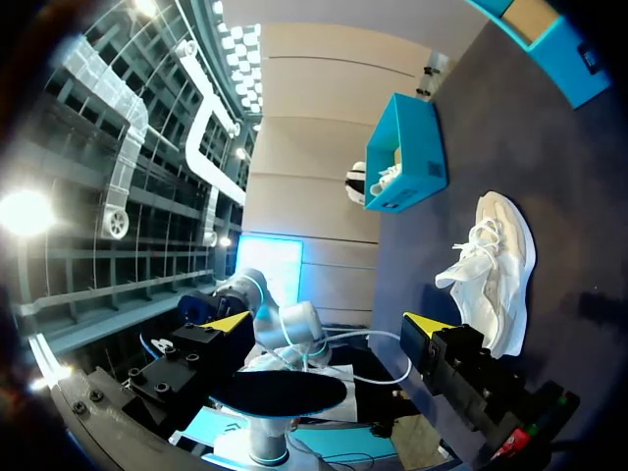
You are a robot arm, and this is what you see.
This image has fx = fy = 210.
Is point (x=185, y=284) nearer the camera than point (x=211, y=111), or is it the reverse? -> Point (x=211, y=111).
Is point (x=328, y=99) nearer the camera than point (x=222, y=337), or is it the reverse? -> Point (x=222, y=337).
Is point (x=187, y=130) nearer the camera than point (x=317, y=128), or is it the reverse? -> Point (x=317, y=128).
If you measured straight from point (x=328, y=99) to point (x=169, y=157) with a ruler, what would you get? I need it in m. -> 4.72 m.
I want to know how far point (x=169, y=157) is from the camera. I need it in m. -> 3.96 m.
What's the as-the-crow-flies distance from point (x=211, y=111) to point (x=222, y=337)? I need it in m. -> 6.39 m.
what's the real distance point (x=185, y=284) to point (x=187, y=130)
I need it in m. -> 4.62 m.
